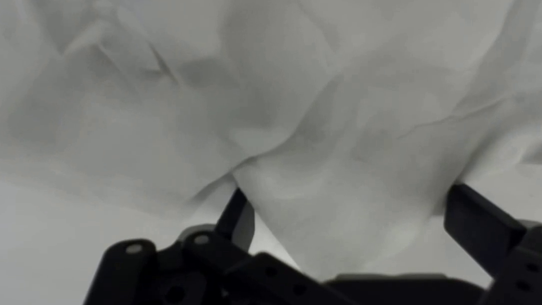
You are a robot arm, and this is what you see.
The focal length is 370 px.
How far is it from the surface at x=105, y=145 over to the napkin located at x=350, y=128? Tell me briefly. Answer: They're about 9.4 cm apart.
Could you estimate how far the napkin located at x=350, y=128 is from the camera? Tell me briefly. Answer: Somewhere near 14.0 cm.
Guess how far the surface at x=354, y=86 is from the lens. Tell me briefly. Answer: Around 13.0 cm.
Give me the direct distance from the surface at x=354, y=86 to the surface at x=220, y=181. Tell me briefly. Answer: Best guess: 6.7 cm.
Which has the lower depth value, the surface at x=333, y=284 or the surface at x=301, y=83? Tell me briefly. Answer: It's the surface at x=333, y=284.
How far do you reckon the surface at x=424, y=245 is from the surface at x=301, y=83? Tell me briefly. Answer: Just about 10.9 cm.
